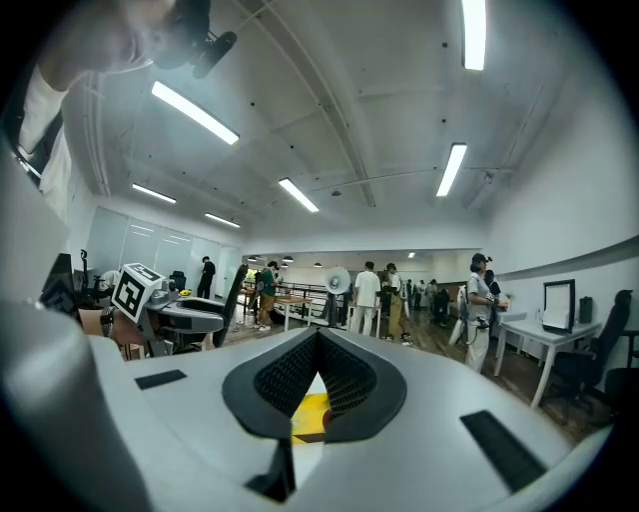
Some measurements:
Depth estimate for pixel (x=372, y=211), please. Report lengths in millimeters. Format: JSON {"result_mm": 3885}
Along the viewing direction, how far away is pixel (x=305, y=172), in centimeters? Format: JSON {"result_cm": 319.5}
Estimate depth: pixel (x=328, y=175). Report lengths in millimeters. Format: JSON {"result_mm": 3210}
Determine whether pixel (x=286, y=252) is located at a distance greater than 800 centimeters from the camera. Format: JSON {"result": false}
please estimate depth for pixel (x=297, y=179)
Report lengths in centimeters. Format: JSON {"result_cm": 346.5}
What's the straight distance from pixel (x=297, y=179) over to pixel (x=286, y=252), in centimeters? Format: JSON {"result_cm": 254.1}
